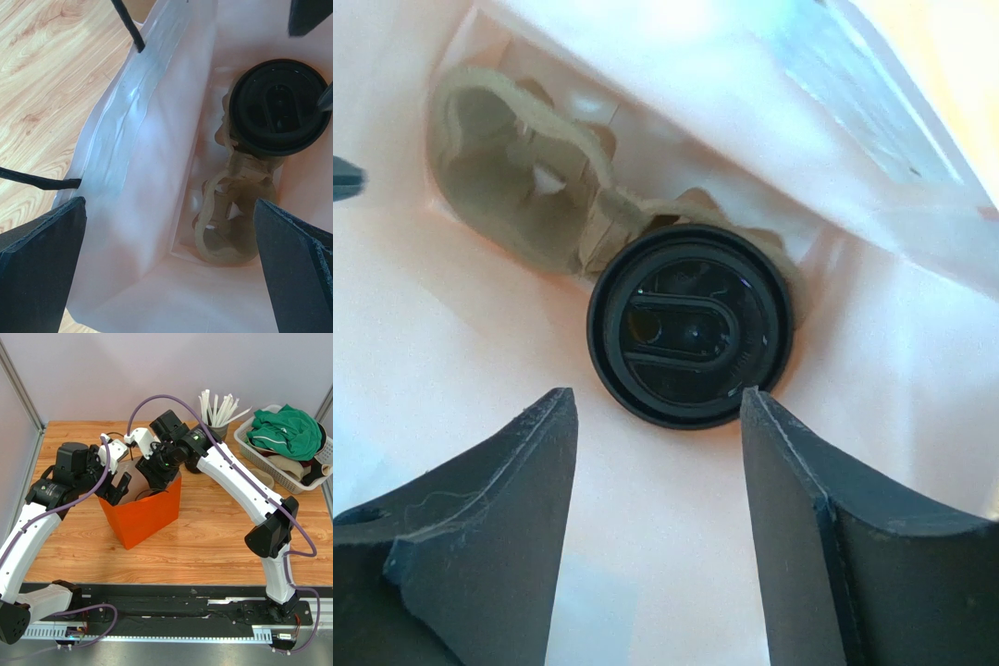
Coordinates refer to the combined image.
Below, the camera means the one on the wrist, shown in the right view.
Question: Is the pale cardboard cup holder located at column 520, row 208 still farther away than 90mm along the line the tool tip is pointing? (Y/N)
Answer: Y.

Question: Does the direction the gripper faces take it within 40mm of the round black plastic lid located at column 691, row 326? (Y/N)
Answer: N.

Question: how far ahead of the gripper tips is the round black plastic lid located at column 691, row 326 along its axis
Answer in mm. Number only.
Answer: 80

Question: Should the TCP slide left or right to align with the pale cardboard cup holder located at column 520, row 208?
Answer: left

